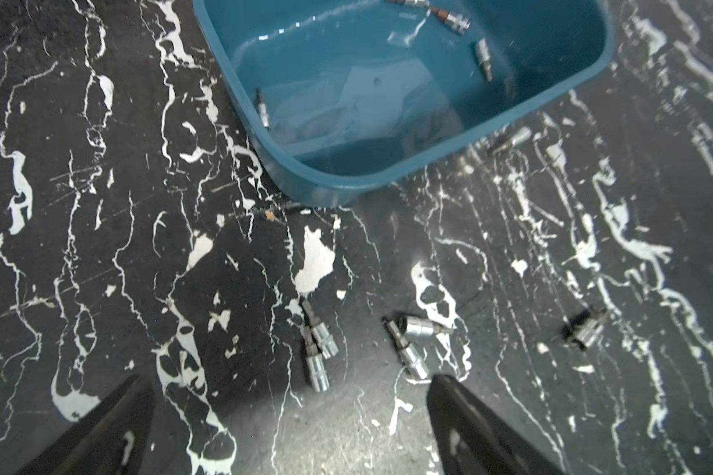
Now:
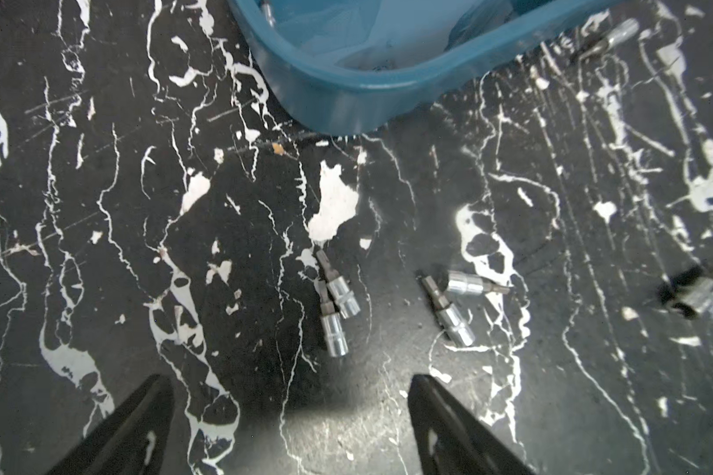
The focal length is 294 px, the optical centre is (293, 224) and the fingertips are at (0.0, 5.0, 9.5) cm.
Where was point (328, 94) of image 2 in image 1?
[311, 184]
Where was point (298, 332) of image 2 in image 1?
[287, 372]
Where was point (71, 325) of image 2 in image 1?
[83, 372]
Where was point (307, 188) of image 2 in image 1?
[293, 249]
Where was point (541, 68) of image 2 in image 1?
[467, 158]
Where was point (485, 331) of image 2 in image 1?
[437, 366]
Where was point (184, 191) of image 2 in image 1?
[190, 250]
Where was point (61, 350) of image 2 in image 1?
[72, 395]
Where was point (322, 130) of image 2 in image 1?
[305, 202]
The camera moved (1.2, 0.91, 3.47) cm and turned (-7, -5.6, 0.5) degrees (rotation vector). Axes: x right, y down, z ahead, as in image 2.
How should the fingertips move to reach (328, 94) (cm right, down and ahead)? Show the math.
Match in image 1: (311, 184)
Lens distortion: small, but non-square pixels can throw off triangulation
Estimated depth ~ 10.7 cm
Right of the camera ~ 1.3 cm
Down from the camera ~ -4.4 cm
Offset = (right, down, depth) - fingertips = (1.3, -4.4, 10.7) - (0.0, 5.0, 9.5) = (1.3, -9.4, 1.2) cm
Is that point where the fingertips would close? no
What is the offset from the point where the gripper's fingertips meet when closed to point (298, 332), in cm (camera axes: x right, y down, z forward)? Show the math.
Match in image 1: (287, 372)
Lens distortion: small
Corrected for the turn = (287, 372) rotated by (7, 5.6, -0.5) degrees = (316, 330)
Disparity in x = 316 - 298 = 18 px
Pixels from centre = 316 - 293 = 23 px
Depth = (focal length * move right - pixels from centre * move ahead) / disparity = (294 * 1.2 - 23 * 3.47) / 18 = (352.8 - 79.81) / 18 = 272.99 / 18 = 15.2 cm
Right of the camera ~ 0.3 cm
Down from the camera ~ 5.2 cm
Offset = (right, down, depth) - fingertips = (0.3, 5.2, 15.2) - (0.0, 5.0, 9.5) = (0.3, 0.2, 5.7) cm
Is that point where the fingertips would close? no
